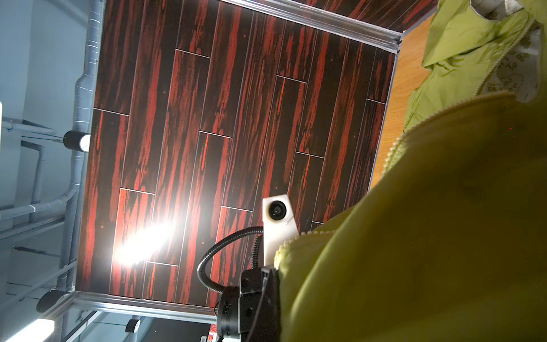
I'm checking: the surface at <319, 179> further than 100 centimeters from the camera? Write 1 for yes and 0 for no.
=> 0
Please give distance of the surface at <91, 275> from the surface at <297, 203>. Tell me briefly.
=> 75.8 centimeters or so.
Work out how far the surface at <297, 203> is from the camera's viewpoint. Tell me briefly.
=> It's roughly 71.2 centimeters from the lens.
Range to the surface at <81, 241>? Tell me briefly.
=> 64.8 centimeters from the camera.
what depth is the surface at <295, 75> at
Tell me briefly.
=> I'd say 66.7 centimeters.
